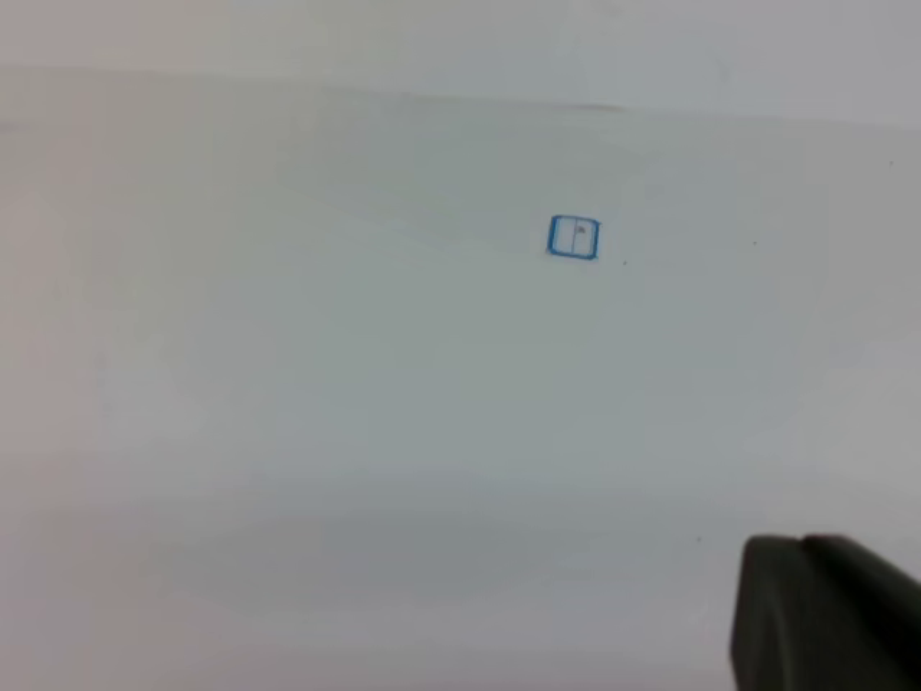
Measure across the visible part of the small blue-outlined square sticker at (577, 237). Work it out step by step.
True span ≈ 2.8 cm
Opposite edges: (548, 234), (598, 240)
Apparent span = √((598 − 548)² + (240 − 234)²) = 50 px
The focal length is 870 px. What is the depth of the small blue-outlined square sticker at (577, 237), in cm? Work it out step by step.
Depth = focal length × true span / apparent span = 870 × 2.8 / 50 = 48.7 cm
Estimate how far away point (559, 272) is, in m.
0.458
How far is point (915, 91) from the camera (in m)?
0.600
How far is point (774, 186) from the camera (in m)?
0.555
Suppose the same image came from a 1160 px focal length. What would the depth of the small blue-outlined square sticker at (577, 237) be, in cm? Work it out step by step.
Depth = focal length × true span / apparent span = 1160 × 2.8 / 50 = 65.0 cm
